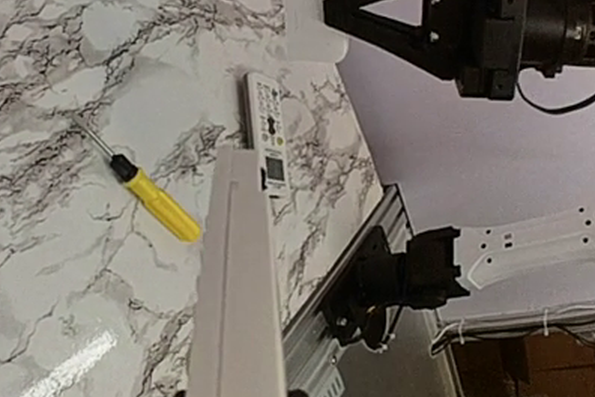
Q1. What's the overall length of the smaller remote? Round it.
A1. About 13 centimeters

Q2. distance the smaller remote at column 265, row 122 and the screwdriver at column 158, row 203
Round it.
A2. About 17 centimeters

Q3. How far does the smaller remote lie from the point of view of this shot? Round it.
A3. About 52 centimeters

